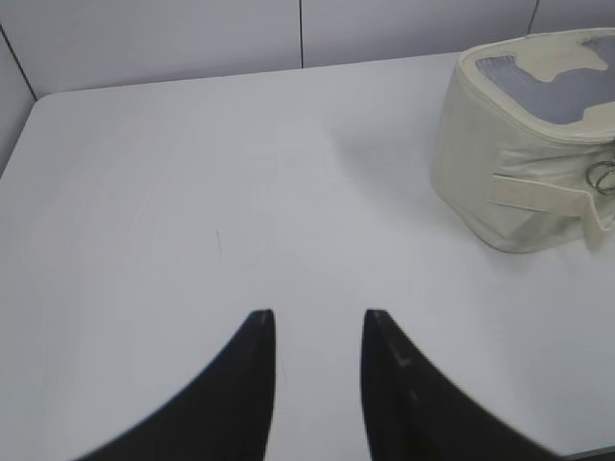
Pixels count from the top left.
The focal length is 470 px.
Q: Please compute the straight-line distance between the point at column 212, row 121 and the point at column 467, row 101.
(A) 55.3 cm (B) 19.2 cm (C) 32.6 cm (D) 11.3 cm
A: (C)
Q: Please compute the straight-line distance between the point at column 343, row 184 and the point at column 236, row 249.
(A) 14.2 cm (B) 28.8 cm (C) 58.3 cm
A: (A)
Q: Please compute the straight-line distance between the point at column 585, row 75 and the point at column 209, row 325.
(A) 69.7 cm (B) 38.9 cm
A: (B)
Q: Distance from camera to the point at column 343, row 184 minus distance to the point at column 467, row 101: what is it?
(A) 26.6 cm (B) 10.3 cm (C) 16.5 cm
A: (B)
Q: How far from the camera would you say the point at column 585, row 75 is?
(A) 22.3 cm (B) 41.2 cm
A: (B)
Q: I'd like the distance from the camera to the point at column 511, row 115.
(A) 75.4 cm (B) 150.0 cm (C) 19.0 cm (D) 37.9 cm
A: (D)
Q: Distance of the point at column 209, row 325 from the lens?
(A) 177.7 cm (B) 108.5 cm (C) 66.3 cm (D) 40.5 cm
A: (D)
